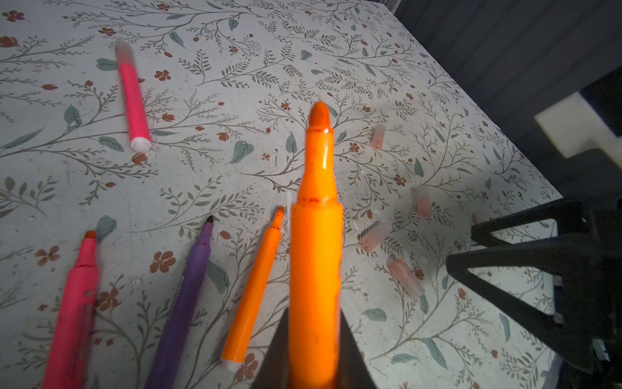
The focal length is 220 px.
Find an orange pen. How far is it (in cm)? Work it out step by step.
Location: (316, 211)
Endpoints: (291, 245), (341, 246)
Size in the image = sqrt((341 - 291)**2 + (246 - 245)**2) = 50 px
Physical size ~ 1.4 cm
Distance = focal length * physical size / size in the image = 220 * 1.4 / 50 = 6.2 cm
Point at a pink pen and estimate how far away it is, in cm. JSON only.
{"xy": [134, 108], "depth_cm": 20.4}
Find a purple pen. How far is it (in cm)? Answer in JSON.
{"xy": [193, 272], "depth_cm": 16.0}
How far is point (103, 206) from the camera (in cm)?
17.1
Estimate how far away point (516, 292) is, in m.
0.275
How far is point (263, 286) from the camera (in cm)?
17.5
